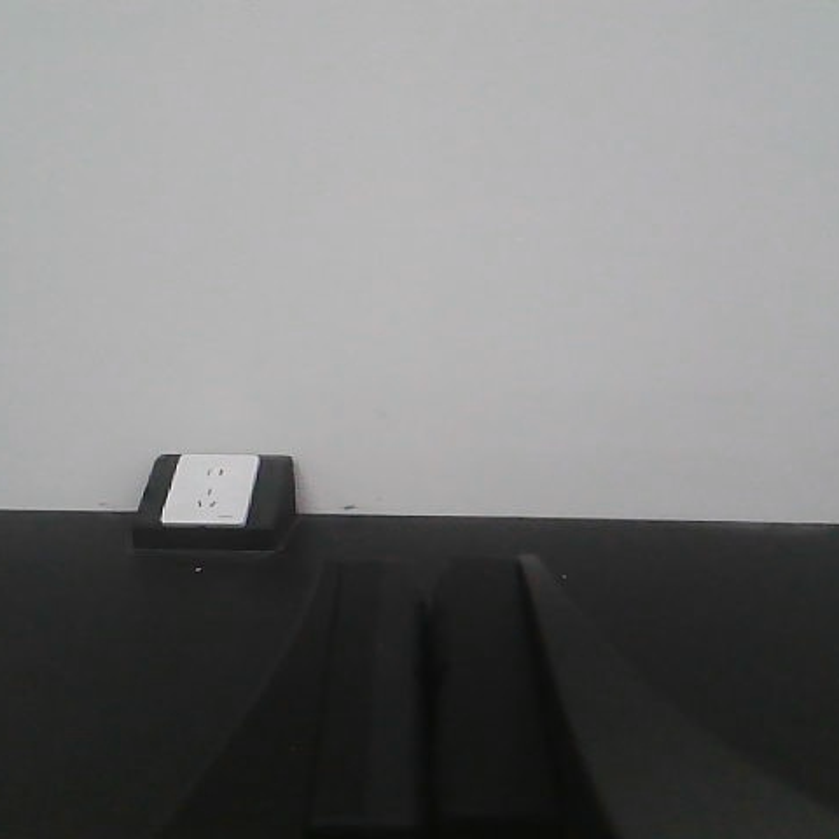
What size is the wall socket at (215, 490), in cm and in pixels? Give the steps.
Actual span ~ 8.5 cm
Edges: (168, 490), (252, 490)
Span in the image = 252 - 168 = 84 px
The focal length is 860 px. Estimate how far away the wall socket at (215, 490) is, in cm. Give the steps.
Distance = focal length * actual span / span in the image = 860 * 8.5 / 84 = 87.0 cm
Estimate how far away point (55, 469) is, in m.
0.927
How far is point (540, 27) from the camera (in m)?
0.771
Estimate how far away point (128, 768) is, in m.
0.549
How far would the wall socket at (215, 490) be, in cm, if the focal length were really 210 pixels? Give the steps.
Distance = focal length * actual span / span in the image = 210 * 8.5 / 84 = 21.2 cm
